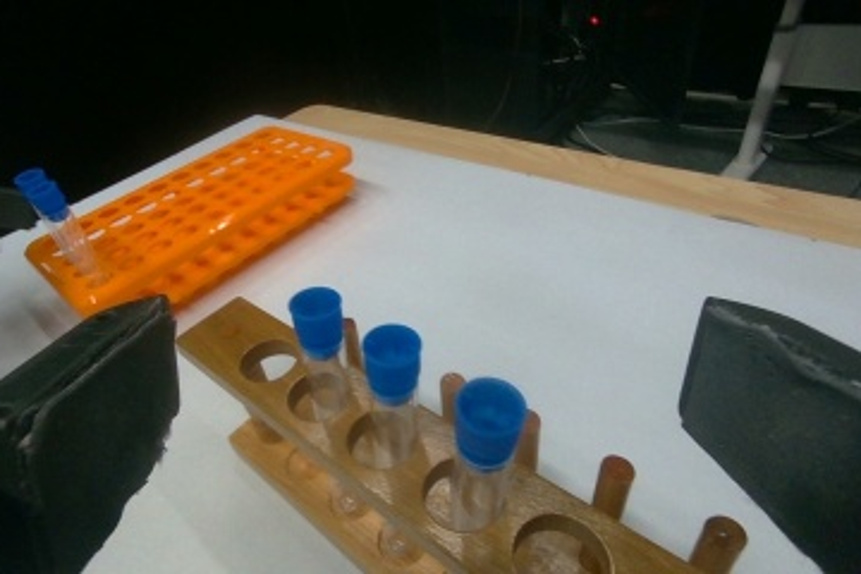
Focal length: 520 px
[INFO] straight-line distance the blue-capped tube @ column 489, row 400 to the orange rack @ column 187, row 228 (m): 0.309
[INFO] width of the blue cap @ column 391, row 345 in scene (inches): 0.5
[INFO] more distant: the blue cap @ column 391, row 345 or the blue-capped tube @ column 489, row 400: blue cap
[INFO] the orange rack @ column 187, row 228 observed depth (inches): 14.9
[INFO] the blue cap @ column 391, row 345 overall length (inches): 0.8
